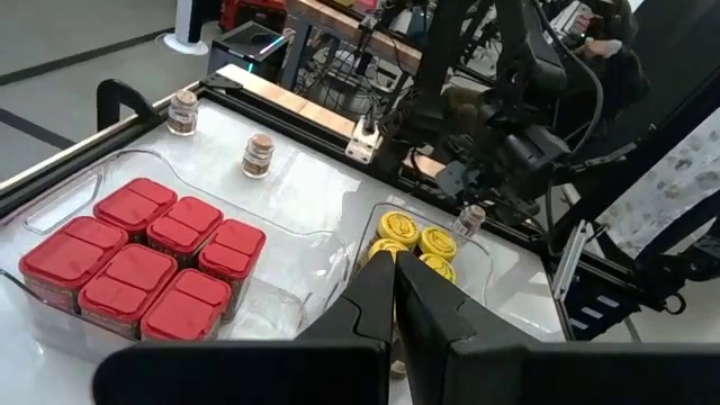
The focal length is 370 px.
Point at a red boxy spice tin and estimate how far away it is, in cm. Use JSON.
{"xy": [181, 318], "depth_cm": 27.8}
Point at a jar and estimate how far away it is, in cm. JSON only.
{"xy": [183, 101], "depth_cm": 55.0}
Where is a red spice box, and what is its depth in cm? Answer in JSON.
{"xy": [63, 262], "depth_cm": 27.4}
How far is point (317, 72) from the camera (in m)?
2.653
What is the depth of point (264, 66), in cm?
181.5
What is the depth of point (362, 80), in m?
2.817
